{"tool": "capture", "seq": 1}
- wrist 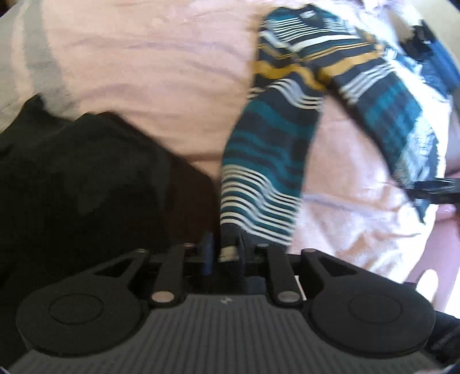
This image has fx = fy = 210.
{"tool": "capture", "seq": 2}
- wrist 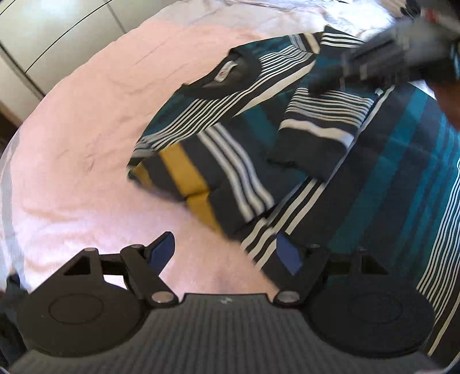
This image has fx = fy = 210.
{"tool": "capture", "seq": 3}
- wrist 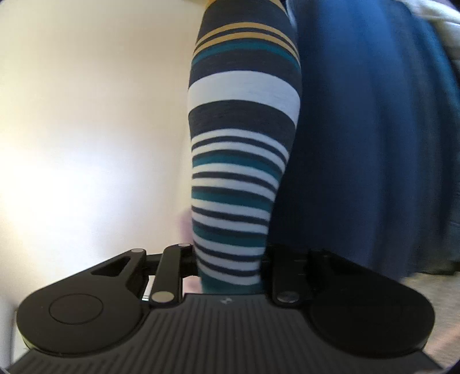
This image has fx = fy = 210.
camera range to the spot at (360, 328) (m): 0.043
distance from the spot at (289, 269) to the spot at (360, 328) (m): 0.040
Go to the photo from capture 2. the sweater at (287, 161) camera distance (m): 0.255
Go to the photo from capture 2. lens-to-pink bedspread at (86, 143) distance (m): 0.401
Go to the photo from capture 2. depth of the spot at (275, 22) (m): 0.471
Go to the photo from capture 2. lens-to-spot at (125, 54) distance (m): 0.579
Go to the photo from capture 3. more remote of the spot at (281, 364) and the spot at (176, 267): spot at (176, 267)
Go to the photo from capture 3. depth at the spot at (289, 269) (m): 0.080
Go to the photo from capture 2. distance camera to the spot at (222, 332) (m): 0.048
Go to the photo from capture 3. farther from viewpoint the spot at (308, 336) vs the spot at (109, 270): spot at (109, 270)
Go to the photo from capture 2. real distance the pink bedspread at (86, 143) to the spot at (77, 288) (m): 0.467
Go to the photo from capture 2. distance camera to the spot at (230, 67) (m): 0.376
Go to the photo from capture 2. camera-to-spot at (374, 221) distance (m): 0.199
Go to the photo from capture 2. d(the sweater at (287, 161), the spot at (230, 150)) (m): 0.076
